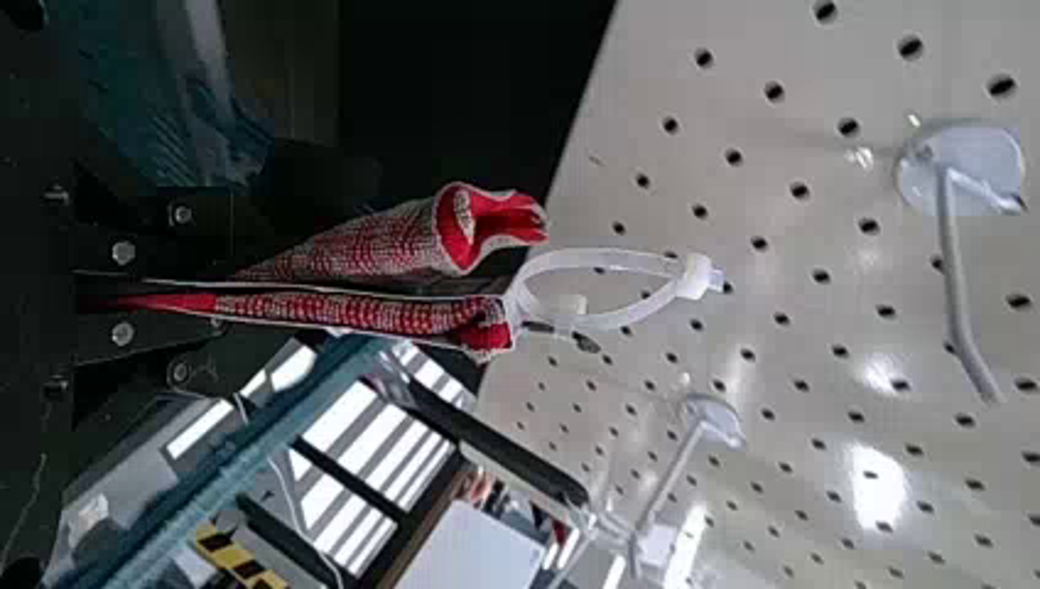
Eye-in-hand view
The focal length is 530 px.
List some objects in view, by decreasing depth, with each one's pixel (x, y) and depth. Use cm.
- white plastic hook: [715, 418]; 30.0 cm
- white pegboard: [759, 138]; 20.9 cm
- white plastic hook: [945, 173]; 18.1 cm

